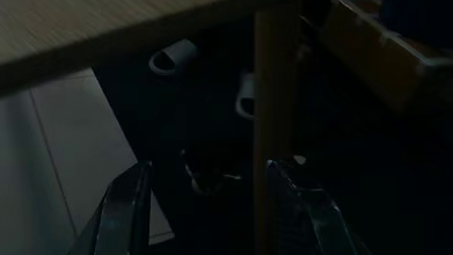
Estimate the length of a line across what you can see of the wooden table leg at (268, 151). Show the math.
Real size ~ 4.8 cm
Edges: (254, 151), (291, 151)
Size in pixels = 291 - 254 = 37 px
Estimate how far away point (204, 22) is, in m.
0.196
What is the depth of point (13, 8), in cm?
16.9
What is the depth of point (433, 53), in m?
1.172
